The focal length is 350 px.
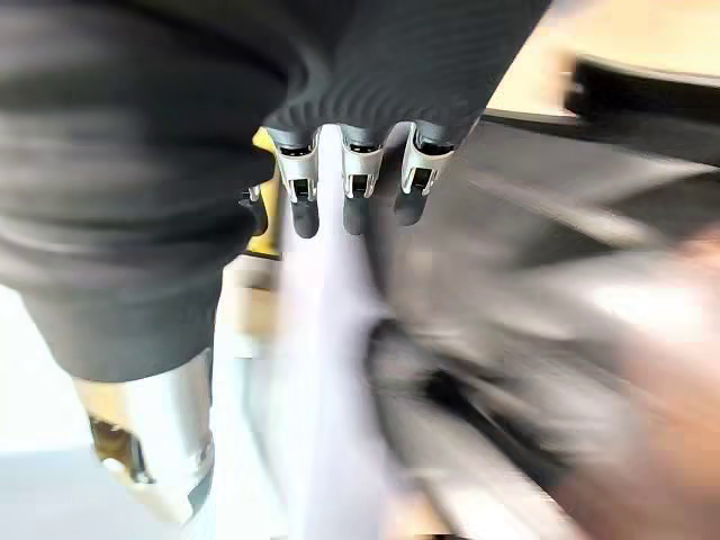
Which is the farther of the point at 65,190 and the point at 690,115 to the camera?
the point at 690,115

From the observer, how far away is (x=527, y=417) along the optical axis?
6.82 inches

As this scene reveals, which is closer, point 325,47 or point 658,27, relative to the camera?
point 325,47

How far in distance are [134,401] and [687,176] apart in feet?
0.55

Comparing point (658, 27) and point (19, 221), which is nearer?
point (19, 221)

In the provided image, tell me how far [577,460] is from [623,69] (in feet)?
0.51

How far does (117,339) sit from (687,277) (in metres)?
0.16

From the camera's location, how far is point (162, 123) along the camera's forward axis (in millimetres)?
46

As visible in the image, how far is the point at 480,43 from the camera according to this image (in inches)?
2.50

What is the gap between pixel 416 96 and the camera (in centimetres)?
7.5

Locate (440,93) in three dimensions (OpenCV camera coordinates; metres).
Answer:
(0.021, -0.041, 0.076)

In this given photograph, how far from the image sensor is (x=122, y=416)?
0.07m

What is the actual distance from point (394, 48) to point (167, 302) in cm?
5.8

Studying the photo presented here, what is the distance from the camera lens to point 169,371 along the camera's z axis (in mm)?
71

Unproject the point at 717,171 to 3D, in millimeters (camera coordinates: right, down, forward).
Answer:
(114, -35, 107)

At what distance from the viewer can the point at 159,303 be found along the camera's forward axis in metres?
0.06

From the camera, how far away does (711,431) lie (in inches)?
4.42

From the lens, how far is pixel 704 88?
0.11 metres

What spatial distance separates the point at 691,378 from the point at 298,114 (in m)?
0.15

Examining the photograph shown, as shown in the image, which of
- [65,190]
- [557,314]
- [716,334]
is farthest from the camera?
[557,314]

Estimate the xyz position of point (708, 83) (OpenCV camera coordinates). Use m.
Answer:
(0.114, -0.064, 0.108)

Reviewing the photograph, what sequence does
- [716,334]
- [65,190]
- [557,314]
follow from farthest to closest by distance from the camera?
1. [557,314]
2. [716,334]
3. [65,190]
